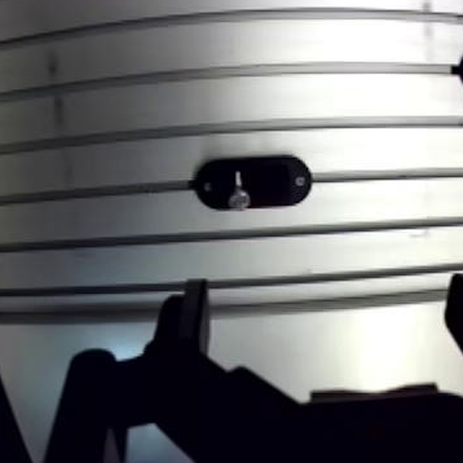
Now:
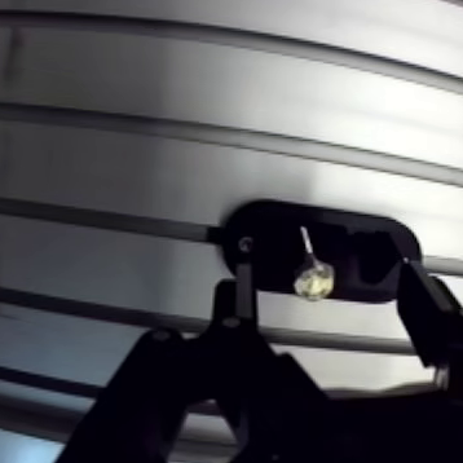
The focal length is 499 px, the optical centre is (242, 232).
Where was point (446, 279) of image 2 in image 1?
[336, 184]
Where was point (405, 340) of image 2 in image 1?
[319, 225]
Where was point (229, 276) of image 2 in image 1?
[203, 205]
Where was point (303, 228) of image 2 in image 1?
[237, 171]
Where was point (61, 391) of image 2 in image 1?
[125, 292]
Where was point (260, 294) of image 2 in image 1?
[224, 211]
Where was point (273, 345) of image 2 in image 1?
[239, 240]
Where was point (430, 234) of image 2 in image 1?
[317, 160]
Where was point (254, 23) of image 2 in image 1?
[187, 64]
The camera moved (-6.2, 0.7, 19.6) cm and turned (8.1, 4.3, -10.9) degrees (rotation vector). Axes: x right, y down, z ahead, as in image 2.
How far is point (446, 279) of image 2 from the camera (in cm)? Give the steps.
In image 1: (336, 184)
Lens distortion: too large to triangulate
Depth by eye ≈ 26.3 cm
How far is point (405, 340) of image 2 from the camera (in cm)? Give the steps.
In image 1: (319, 225)
Lens distortion: too large to triangulate
Depth by eye ≈ 27.2 cm
